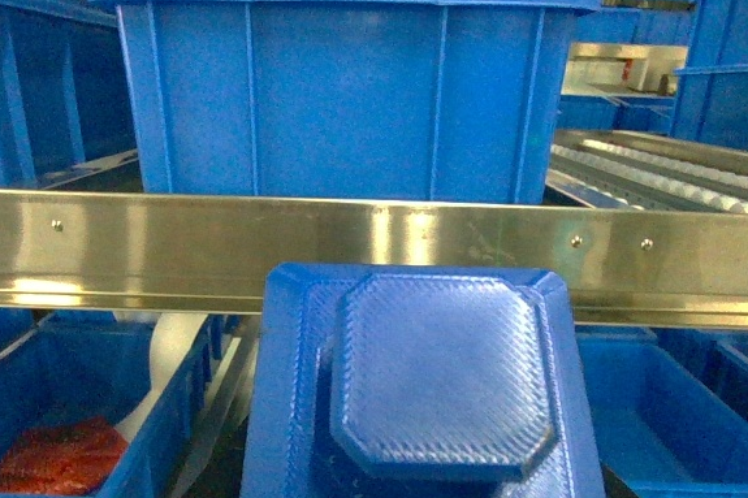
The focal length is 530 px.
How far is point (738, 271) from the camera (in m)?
0.427
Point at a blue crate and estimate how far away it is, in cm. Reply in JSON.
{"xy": [310, 87], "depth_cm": 36.6}
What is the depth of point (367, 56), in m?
0.358
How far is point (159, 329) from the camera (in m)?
1.017
